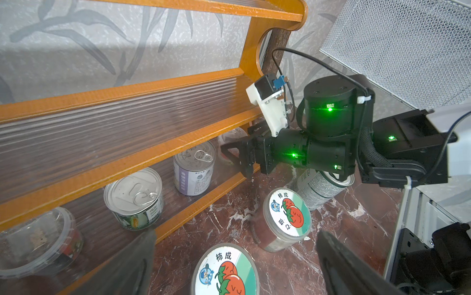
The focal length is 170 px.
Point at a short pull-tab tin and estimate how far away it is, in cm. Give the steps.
Location: (202, 156)
Edges: (194, 153), (212, 158)
Size in pixels = √((212 − 194)² + (158 − 153)²) = 19 px
Real size ≈ 3.3 cm
Depth = focal length × real size ÷ size in pixels = 170 × 3.3 ÷ 19 = 29.5 cm
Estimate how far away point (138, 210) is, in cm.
23.2
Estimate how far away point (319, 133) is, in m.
0.22
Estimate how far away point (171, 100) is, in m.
0.27
